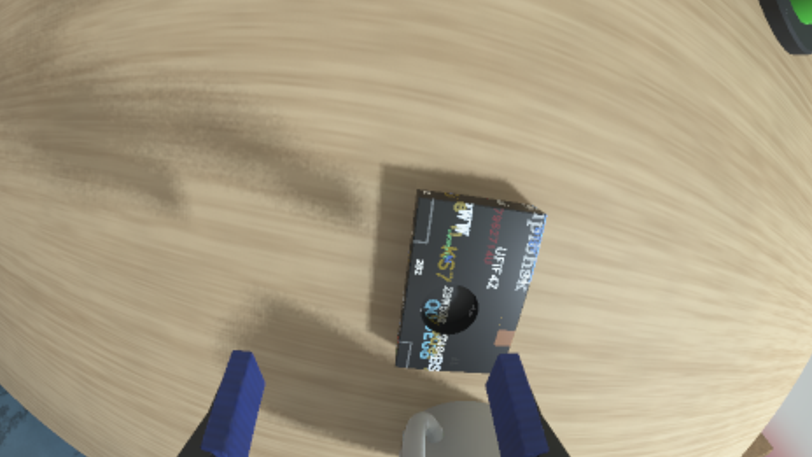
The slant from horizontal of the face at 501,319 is 0°.
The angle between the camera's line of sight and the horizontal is 73°.
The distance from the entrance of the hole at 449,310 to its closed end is 10 mm.
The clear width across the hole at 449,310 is 25 mm.
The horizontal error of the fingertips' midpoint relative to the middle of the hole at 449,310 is 29 mm.
